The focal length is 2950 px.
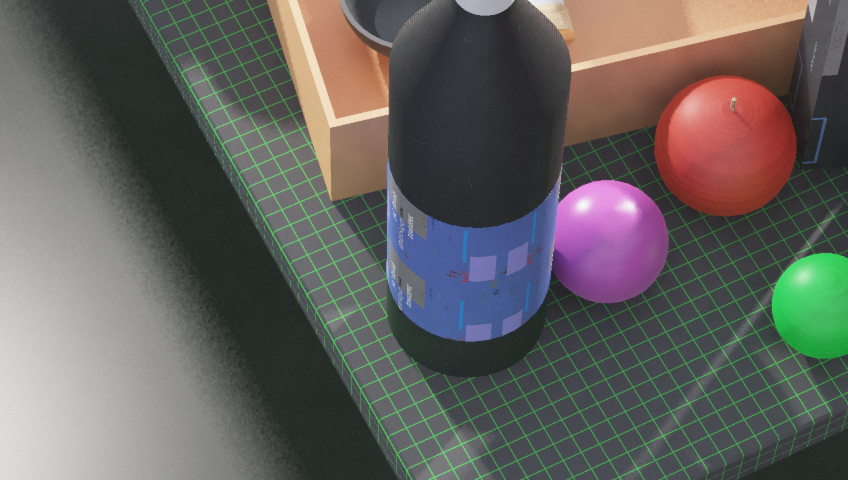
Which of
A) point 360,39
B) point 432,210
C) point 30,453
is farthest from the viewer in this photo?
point 30,453

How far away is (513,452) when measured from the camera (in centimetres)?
157.3

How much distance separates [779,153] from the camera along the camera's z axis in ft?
5.27

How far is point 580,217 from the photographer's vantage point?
157.7cm

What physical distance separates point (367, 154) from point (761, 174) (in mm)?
215

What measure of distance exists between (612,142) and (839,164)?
0.13 m

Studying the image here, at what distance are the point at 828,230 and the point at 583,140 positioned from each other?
0.15m

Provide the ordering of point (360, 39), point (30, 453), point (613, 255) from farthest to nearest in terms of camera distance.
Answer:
point (30, 453)
point (360, 39)
point (613, 255)

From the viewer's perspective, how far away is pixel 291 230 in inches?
64.68

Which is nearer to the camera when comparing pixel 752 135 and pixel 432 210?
pixel 432 210

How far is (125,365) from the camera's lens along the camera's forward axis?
2.53m

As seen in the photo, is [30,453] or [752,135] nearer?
[752,135]

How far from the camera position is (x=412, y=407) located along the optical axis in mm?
1586

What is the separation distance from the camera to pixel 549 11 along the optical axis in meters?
1.67

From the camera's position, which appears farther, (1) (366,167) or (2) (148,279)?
(2) (148,279)

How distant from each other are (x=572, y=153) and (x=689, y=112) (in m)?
0.09

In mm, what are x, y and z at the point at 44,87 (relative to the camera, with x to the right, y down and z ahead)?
(-344, -138, 2673)

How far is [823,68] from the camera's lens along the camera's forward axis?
1.58m

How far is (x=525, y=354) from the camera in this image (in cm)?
160.3

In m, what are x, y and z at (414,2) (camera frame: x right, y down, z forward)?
(-0.006, -0.138, 1.716)

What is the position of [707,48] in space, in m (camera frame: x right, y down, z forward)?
(0.157, -0.106, 1.630)

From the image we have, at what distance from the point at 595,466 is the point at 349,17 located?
11.71 inches

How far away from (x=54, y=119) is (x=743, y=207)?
1160 millimetres
